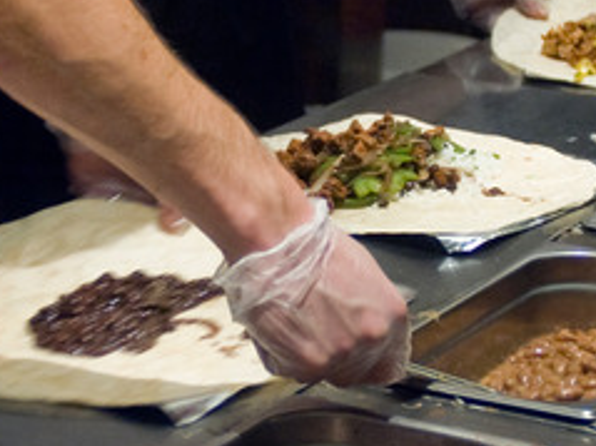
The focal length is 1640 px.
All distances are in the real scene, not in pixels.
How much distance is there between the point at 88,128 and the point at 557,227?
82 cm

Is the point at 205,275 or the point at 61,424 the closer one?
the point at 61,424

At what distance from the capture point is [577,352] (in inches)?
78.7

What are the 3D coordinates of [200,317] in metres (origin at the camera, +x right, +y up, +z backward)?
(-0.12, -0.12, -2.03)

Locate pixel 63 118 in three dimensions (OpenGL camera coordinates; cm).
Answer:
(-24, 11, -169)

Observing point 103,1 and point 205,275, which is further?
point 205,275

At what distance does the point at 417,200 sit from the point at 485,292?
338 mm

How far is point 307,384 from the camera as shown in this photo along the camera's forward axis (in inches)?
70.5

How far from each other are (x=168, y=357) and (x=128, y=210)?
1.89 feet

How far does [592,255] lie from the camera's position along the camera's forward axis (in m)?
2.15

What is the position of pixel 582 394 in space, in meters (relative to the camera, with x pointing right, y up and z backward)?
(0.33, -0.20, -1.92)

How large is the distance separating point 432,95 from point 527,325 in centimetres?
92

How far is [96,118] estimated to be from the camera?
5.47 feet

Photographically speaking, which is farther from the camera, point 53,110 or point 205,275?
point 205,275

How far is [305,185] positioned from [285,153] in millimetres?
129

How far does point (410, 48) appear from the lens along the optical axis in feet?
16.0

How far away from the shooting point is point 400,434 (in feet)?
5.53

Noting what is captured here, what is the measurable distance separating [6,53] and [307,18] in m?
2.81

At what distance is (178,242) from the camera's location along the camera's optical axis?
2.31 metres

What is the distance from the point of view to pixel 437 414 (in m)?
1.73

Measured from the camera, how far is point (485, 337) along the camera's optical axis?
2046 millimetres
